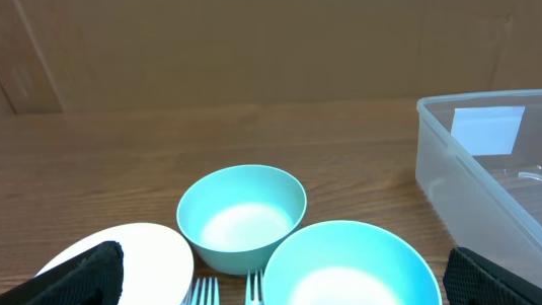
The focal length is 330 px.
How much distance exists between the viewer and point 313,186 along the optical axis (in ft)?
1.291

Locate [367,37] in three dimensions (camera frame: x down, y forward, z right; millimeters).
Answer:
(-196, 550, 165)

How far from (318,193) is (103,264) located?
1.022 ft

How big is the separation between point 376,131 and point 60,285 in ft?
1.564

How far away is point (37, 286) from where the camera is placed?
70 mm

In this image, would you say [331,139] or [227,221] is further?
[331,139]

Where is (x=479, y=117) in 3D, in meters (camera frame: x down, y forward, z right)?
(-0.039, 0.354, 0.233)

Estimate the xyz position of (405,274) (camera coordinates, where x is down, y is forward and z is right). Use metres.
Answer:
(0.093, 0.250, 0.103)

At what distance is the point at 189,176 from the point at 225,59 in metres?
0.245

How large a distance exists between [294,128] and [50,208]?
339mm

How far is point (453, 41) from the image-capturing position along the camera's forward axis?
546mm

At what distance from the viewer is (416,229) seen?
324 millimetres

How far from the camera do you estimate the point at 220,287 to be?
0.945ft

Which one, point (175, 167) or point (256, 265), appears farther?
point (175, 167)

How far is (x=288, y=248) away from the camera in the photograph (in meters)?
0.265

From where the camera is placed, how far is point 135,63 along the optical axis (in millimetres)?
590

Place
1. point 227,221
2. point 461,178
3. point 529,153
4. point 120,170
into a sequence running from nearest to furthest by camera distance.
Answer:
point 461,178 < point 227,221 < point 529,153 < point 120,170

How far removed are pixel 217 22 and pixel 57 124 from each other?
0.345 metres

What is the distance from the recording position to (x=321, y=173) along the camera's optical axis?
41.6 centimetres

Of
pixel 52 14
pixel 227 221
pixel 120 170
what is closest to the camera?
pixel 227 221

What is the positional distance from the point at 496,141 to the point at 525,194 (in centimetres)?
6.5

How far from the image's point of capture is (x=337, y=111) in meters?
0.564

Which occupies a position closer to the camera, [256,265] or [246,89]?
[256,265]
